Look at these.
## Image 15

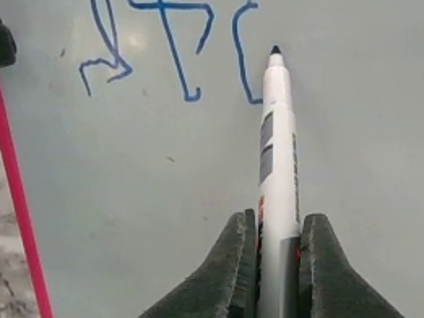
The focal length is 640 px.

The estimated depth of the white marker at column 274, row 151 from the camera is 15.9 centimeters.
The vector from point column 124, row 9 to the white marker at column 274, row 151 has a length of 7.9 centimeters.
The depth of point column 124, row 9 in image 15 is 20.8 centimeters.
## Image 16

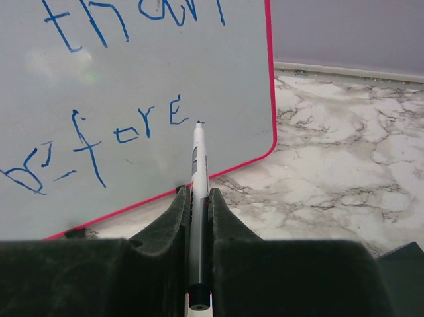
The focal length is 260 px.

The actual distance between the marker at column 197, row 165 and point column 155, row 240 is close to 8.3 centimeters.
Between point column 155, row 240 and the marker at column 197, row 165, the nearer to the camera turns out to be point column 155, row 240.
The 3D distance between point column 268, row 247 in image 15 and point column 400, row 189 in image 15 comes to 9.8 centimeters.
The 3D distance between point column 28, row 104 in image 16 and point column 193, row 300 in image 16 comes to 23.0 centimeters.
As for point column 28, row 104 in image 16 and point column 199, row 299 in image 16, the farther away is point column 28, row 104 in image 16.
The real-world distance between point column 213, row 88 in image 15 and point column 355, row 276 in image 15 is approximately 11.6 centimeters.
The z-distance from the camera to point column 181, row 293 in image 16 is 8.6 centimeters.
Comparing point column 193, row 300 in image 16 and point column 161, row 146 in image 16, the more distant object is point column 161, row 146 in image 16.
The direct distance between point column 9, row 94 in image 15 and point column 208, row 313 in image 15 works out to 16.2 centimeters.
